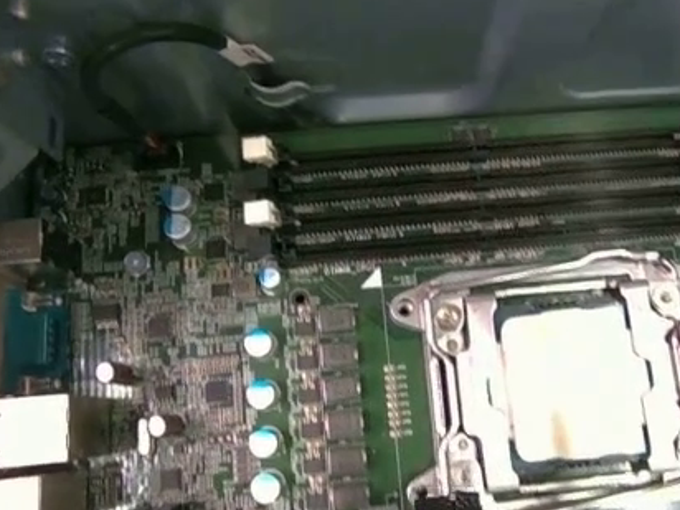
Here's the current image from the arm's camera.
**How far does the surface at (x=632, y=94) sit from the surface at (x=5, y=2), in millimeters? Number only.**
180

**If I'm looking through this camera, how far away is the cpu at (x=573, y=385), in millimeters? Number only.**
188

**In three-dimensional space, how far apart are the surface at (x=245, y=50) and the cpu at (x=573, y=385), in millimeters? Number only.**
132

